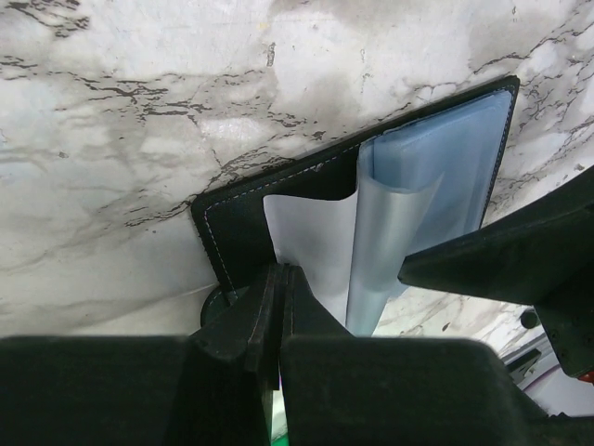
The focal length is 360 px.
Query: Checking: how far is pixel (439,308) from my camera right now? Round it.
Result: around 0.28 meters
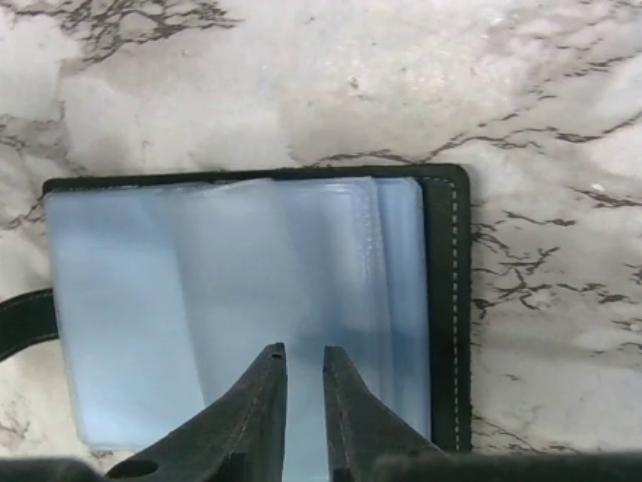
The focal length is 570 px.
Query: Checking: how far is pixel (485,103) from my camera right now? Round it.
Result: around 0.14 meters
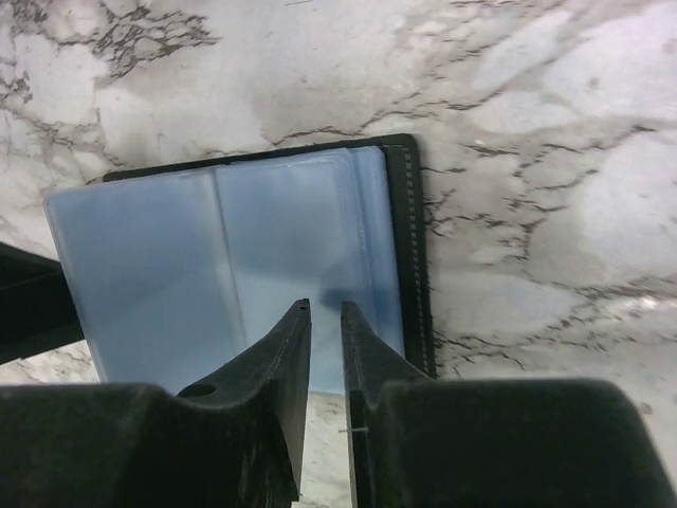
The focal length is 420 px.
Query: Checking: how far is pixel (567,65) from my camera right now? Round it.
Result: around 0.12 meters
